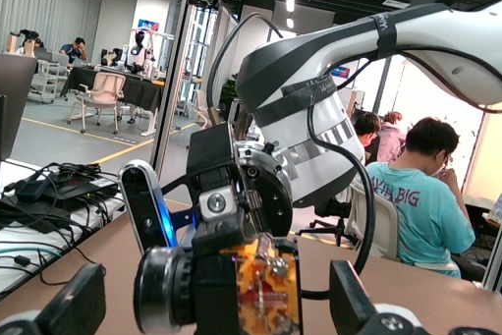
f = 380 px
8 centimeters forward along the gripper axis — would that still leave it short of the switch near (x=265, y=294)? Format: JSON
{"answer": false}
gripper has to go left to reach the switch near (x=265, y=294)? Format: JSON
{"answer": false}
